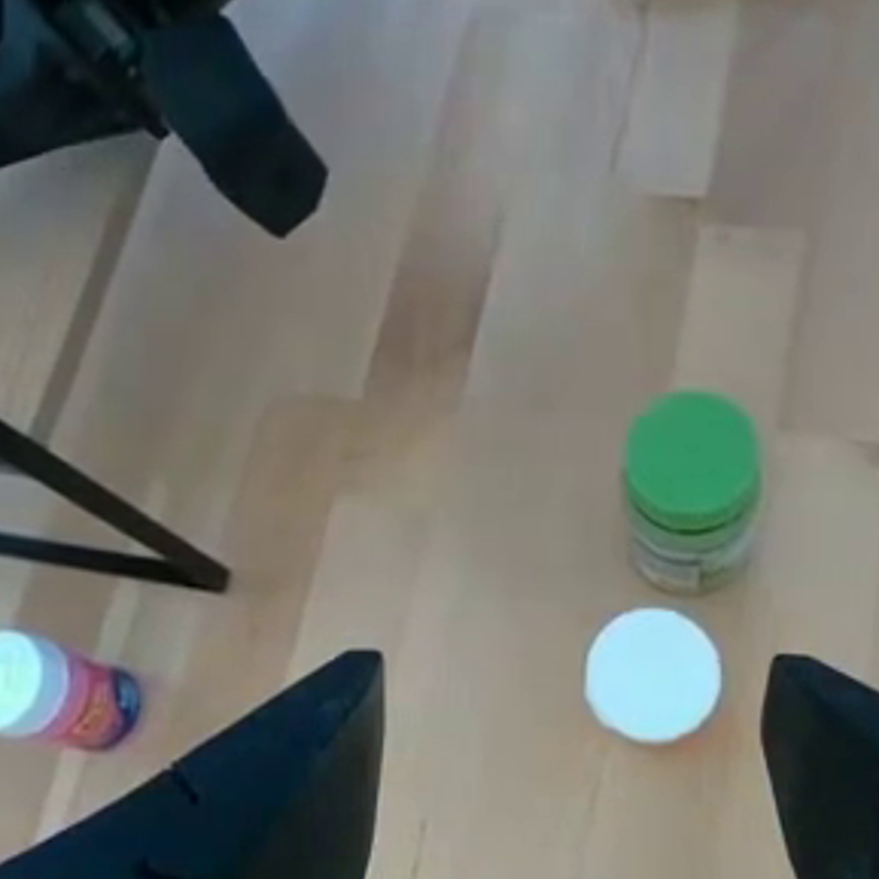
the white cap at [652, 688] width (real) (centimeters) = 4.4
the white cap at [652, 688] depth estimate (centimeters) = 33.7
